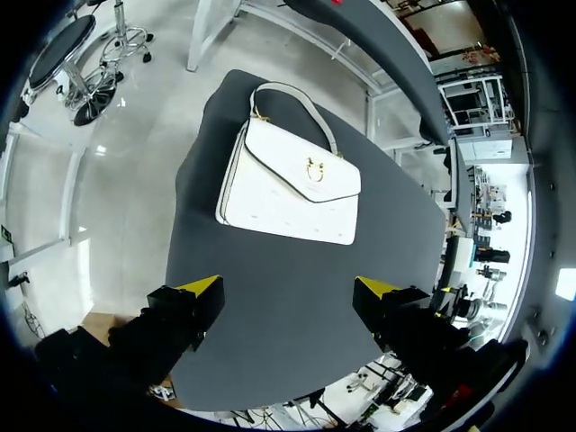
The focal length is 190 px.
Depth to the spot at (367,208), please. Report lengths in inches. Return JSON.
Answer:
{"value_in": 15.5}
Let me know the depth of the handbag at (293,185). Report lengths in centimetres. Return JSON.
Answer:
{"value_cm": 22.0}
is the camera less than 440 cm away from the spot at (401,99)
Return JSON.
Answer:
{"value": true}
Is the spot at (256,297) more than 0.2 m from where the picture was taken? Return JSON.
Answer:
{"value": true}
